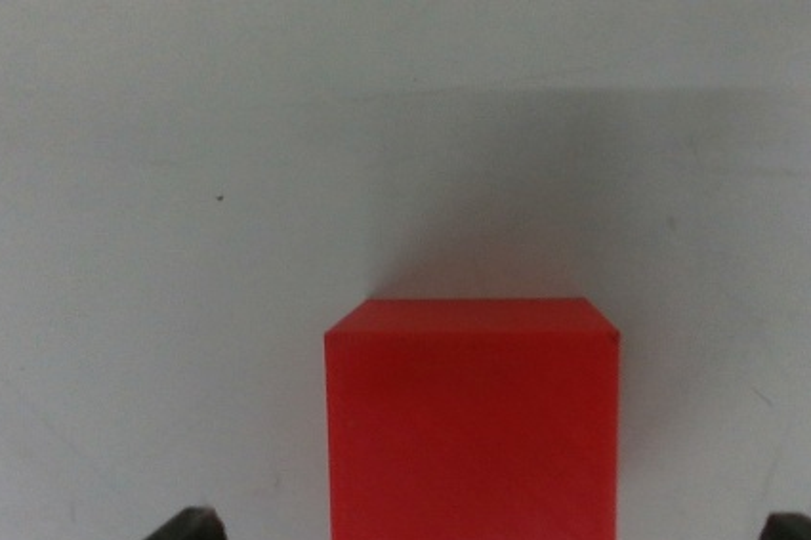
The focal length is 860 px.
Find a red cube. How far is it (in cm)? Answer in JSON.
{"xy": [474, 455], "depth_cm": 14.8}
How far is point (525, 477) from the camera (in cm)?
14.8
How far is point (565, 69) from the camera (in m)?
0.18
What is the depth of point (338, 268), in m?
0.19
